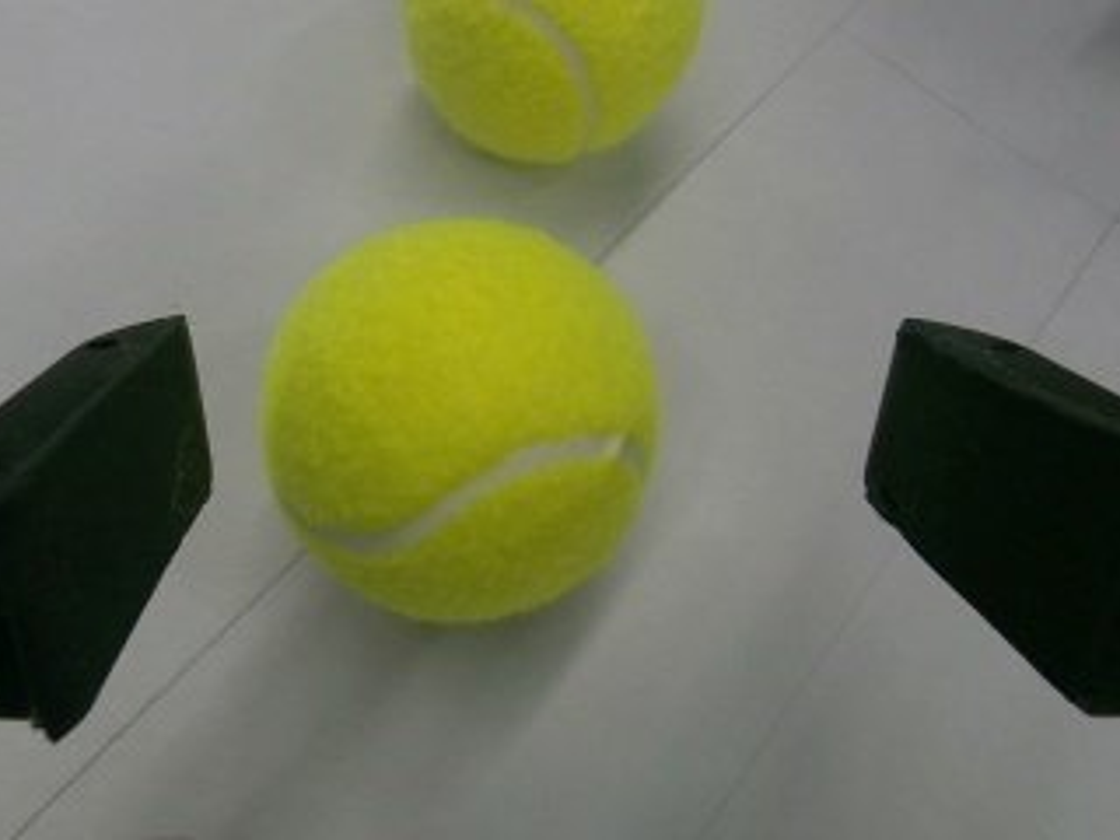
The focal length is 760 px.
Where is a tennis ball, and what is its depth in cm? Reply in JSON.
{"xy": [460, 411], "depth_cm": 10.0}
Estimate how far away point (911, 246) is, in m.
0.193
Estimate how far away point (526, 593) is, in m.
0.113
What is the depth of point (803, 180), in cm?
19.7
